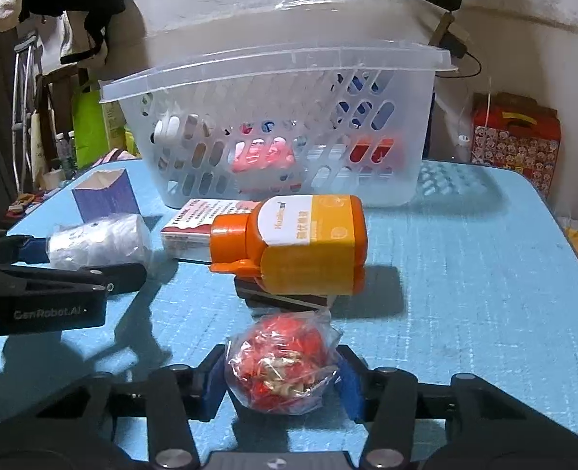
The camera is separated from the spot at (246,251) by 174 mm.
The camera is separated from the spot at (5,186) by 1885 mm.
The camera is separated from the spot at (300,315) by 135 mm.
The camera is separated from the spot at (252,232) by 169 mm.
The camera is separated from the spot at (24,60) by 1163 mm.
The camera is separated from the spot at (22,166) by 1288 mm.
